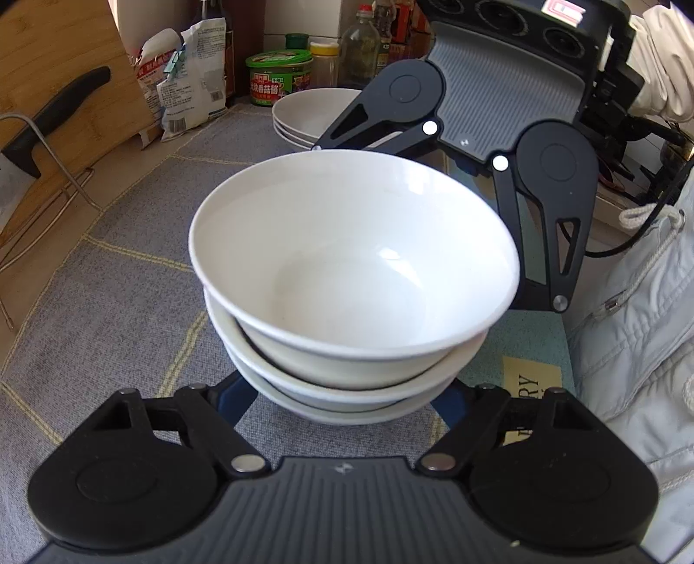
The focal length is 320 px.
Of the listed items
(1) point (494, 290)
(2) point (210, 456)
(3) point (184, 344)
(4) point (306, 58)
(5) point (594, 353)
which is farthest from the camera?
(4) point (306, 58)

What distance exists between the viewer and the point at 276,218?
134 mm

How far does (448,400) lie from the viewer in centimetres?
11.0

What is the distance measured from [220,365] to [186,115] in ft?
1.135

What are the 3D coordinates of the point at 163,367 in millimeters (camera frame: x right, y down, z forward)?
(-107, 45, 166)

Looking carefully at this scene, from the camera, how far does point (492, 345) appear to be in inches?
8.01

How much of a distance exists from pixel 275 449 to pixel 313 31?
608 mm

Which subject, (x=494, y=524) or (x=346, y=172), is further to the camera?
(x=346, y=172)

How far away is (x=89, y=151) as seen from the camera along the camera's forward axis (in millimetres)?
211

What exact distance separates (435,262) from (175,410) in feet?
0.374

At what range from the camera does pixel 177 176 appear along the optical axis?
29.0cm

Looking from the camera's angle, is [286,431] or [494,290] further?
[286,431]

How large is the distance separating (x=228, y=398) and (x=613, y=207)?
2.177ft

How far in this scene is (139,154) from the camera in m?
0.322

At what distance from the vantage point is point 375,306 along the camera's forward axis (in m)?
0.135

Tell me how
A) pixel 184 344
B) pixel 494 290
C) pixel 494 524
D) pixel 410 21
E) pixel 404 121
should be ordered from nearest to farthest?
pixel 494 524
pixel 494 290
pixel 404 121
pixel 184 344
pixel 410 21

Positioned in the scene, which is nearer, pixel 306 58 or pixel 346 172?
pixel 346 172

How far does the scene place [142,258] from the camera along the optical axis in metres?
0.217

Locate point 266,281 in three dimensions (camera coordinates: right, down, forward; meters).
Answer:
(-0.032, -0.004, 0.129)

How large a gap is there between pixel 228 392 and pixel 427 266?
0.315 feet

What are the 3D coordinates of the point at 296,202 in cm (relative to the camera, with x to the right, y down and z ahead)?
(-2.1, -3.9, 13.8)

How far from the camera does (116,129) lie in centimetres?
23.3

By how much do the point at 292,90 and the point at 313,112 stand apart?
0.107 m
